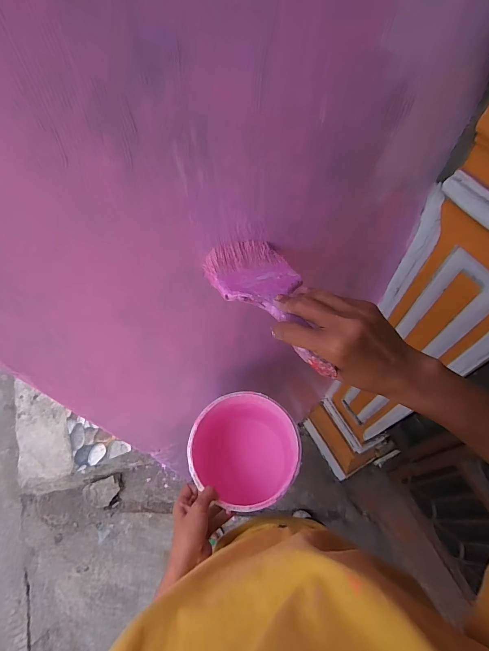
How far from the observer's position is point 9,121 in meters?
0.20

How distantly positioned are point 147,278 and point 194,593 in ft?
0.97

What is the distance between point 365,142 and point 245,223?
0.15 meters

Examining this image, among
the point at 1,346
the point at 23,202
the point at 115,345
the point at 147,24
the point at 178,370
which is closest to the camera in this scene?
the point at 147,24

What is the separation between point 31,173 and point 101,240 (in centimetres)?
7.6

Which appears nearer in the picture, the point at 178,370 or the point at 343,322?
the point at 343,322

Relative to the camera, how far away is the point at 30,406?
151.5 cm

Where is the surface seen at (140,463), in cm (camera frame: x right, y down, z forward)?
(-44.6, 59.2, 139.1)

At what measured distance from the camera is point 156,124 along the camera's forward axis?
0.784ft

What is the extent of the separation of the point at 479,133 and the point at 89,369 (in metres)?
0.55

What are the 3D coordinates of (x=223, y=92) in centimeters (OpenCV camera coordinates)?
(-1.6, -17.4, 24.3)

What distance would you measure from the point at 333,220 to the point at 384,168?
83 millimetres

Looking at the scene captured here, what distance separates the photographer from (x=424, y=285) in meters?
0.57

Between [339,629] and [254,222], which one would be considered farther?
[254,222]

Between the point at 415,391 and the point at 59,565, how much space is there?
5.104ft

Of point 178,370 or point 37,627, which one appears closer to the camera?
point 178,370

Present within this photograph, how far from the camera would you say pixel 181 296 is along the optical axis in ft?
1.33

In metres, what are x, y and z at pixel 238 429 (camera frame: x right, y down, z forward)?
(-0.012, 0.219, 0.682)

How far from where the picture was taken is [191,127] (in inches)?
9.93

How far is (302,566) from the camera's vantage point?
0.26 metres

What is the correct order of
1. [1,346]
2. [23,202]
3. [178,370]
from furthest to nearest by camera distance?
[178,370] > [1,346] > [23,202]

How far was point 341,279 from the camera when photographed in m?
0.59

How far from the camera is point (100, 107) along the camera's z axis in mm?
214
